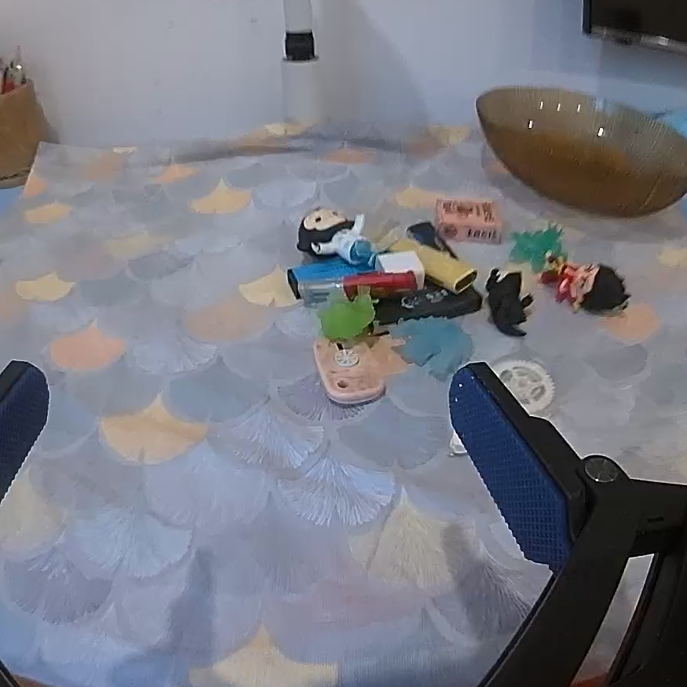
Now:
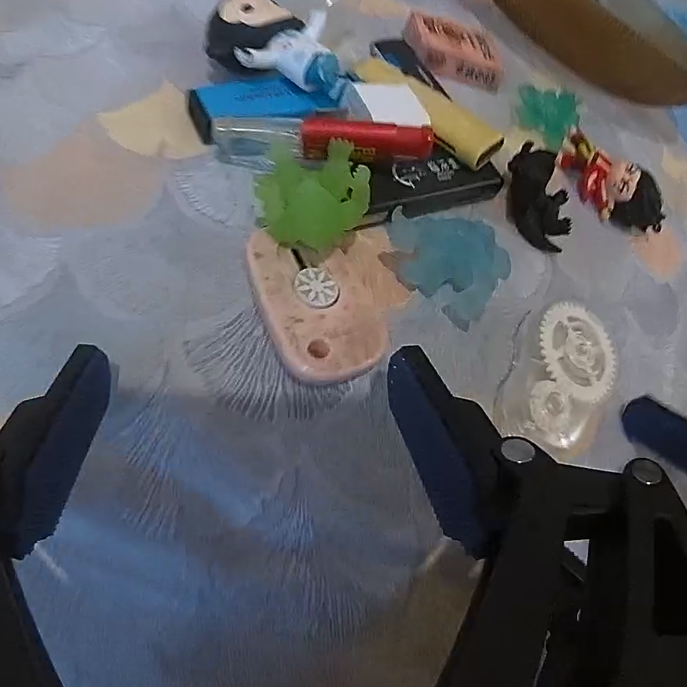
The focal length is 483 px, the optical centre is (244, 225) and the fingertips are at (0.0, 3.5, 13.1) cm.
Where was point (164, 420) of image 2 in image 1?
[263, 418]
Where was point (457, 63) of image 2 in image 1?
[466, 229]
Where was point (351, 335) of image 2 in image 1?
[361, 378]
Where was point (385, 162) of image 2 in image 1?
[394, 296]
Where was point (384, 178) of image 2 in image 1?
[395, 305]
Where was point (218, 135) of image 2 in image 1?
[303, 292]
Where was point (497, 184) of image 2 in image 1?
[477, 300]
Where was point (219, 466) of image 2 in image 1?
[288, 437]
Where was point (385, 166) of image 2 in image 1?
[396, 299]
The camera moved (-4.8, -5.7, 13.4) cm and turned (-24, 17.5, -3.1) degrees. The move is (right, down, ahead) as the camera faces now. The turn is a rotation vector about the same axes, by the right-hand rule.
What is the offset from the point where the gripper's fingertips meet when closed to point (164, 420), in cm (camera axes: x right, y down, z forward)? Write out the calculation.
Match in image 1: (263, 418)
Lens distortion: large, but it mostly cancels out here
With the camera's turn undone = (263, 418) rotated by (24, -17.5, 3.1) degrees = (109, 205)
Disparity in y = 205 - 420 = -215 px
Pixels from centre = 205 - 225 = -20 px
Depth = (focal length * move down - pixels from centre * move ahead) / disparity = (483 * (-5.7) - (-20) * 13.4) / (-215) = (-2753.1 - (-268)) / (-215) = -2485.1 / (-215) = 11.6 cm
Right of the camera ~ -2.0 cm
Down from the camera ~ 5.0 cm
From the fingertips = (right, down, depth) - fingertips = (-2.0, 5.0, 11.6) - (0.0, 3.5, 13.1) = (-2.0, 1.5, -1.5) cm
Between the fingers? maybe
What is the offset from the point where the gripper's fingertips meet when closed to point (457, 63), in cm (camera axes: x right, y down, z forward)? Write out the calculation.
Match in image 1: (466, 229)
Lens distortion: large, but it mostly cancels out here
With the camera's turn undone = (466, 229) rotated by (24, -17.5, 3.1) degrees = (319, 31)
Disparity in x = 319 - 457 = -138 px
Pixels from centre = 319 - 244 = 75 px
Depth = (focal length * move right - pixels from centre * move ahead) / disparity = (483 * (-4.8) - 75 * 13.4) / (-138) = (-2318.4 - 1005) / (-138) = -3323.4 / (-138) = 24.1 cm
Right of the camera ~ 11.9 cm
Down from the camera ~ -9.1 cm
From the fingertips = (right, down, depth) - fingertips = (11.9, -9.1, 24.1) - (0.0, 3.5, 13.1) = (11.9, -12.6, 11.0) cm
Between the fingers? no
